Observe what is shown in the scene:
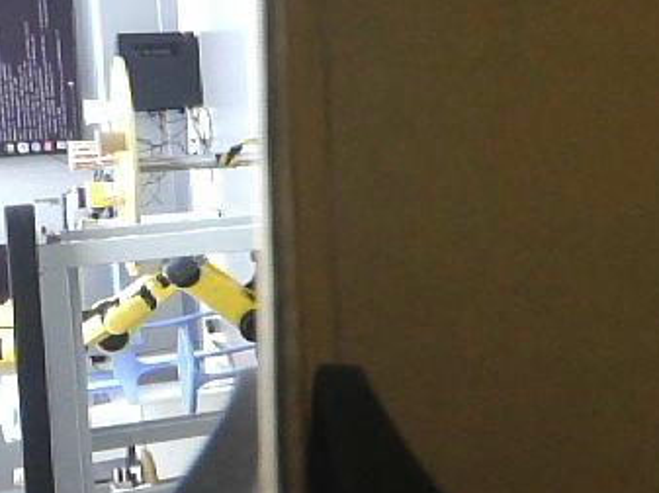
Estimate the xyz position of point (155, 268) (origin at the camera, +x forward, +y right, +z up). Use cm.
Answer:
(346.7, -62.6, -8.0)

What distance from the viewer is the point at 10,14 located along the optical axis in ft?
16.42

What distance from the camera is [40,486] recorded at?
1.78m

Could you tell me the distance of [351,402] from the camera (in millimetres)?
106

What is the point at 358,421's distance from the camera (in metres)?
0.10

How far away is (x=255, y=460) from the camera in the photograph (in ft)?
0.30

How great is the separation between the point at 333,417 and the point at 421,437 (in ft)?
0.24

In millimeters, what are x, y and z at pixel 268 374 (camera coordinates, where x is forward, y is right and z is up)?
(113, -7, -15)

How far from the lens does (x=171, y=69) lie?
15.865 ft

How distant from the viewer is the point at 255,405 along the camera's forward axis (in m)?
0.10

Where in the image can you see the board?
[605,155]

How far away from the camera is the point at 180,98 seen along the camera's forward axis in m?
4.86
